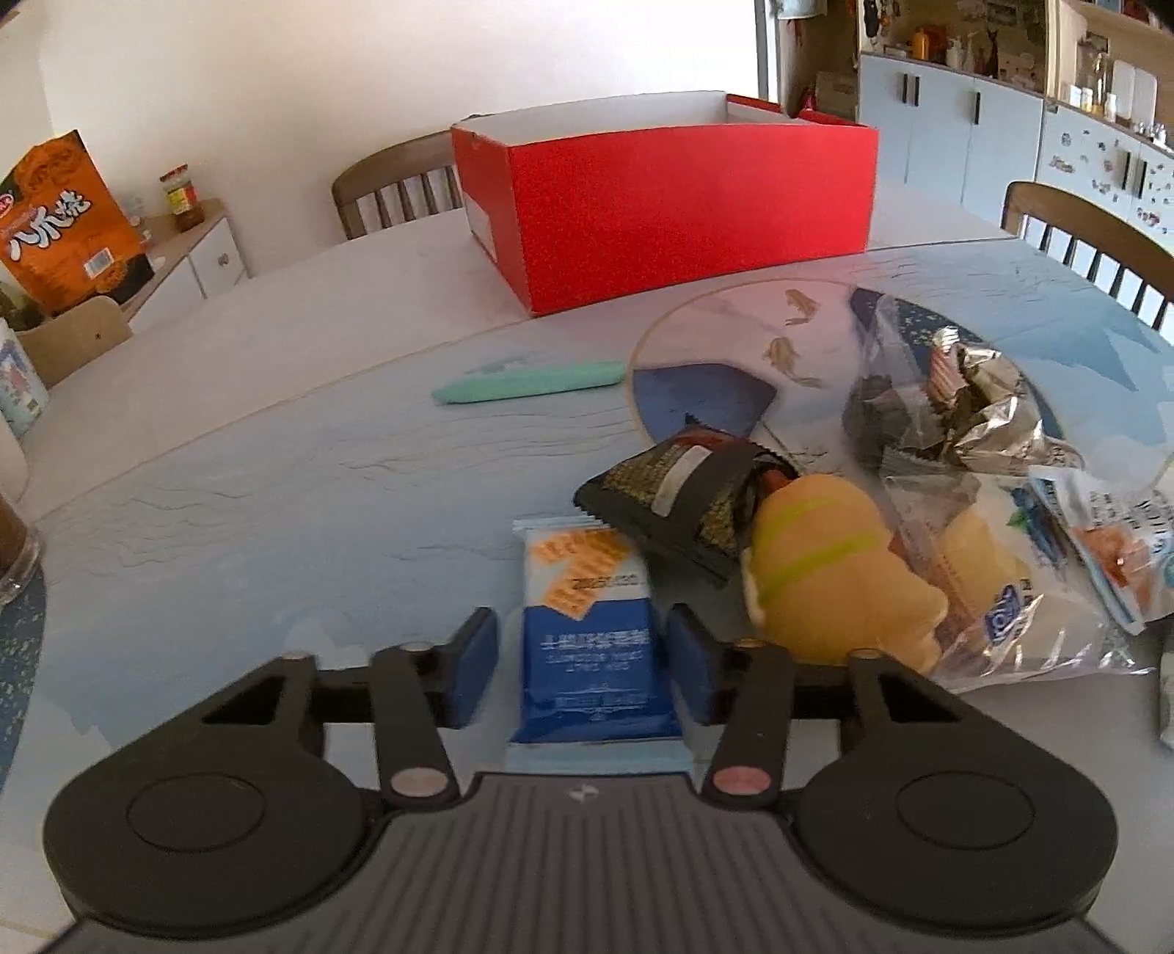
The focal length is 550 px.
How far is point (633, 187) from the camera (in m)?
0.279
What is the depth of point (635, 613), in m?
0.157
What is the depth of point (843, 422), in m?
0.223
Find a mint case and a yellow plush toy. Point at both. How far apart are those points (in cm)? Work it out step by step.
Mint case: at (529, 382), depth ≈ 27.1 cm
Yellow plush toy: at (830, 566), depth ≈ 12.6 cm
Offset in the image plane ≈ 11.4 cm
Depth offset = 27.1 - 12.6 = 14.5 cm
Straight-line distance = √(offset in the image plane² + depth offset²) = √(11.4² + 14.5²) = 18.4 cm
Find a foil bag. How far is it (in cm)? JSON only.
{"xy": [954, 404], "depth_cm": 17.1}
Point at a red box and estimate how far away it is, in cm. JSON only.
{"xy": [683, 213], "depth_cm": 30.1}
